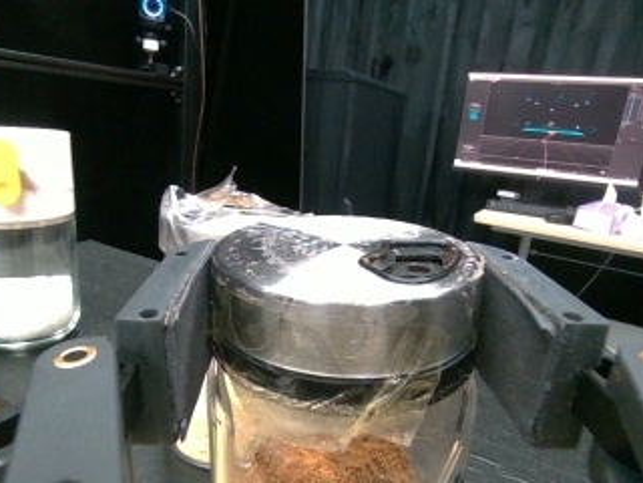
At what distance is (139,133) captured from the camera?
4.387 ft

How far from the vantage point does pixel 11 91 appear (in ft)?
3.26

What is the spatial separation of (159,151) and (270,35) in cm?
51.5

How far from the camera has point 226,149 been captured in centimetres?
146.2

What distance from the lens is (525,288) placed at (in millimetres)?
76

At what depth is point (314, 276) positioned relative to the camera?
67 millimetres

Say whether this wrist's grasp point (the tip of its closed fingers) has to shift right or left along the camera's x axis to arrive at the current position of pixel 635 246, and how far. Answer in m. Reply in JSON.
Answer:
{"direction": "right", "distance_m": 0.828}

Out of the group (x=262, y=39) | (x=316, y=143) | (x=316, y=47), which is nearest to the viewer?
(x=262, y=39)

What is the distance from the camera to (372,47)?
2082 mm

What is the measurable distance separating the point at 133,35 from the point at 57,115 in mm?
350

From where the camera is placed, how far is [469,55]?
74.80 inches

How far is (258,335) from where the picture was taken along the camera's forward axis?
64mm

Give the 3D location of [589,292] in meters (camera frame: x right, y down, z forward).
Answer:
(0.994, 0.190, 1.659)

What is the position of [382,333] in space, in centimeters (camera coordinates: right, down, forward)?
(0.8, 1.3, 6.1)

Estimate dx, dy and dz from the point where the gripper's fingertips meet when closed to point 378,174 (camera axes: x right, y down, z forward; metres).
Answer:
(0.241, -0.299, 1.784)

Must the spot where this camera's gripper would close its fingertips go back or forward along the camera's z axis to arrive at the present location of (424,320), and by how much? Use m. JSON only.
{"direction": "back", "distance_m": 0.049}

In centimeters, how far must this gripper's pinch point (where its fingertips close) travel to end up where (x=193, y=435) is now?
11.3

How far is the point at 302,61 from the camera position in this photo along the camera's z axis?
1.31 meters

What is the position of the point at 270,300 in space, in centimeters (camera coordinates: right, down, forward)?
(-0.7, 0.8, 6.2)

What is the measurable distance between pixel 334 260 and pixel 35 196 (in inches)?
8.73

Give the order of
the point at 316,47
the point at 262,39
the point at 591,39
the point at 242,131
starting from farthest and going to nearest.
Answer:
the point at 316,47, the point at 591,39, the point at 242,131, the point at 262,39

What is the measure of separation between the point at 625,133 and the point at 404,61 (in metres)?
0.95

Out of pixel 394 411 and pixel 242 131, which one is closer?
pixel 394 411

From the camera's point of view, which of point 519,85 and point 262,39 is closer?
point 262,39

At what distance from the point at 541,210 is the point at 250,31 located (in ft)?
3.63

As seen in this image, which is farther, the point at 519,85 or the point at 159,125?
the point at 519,85
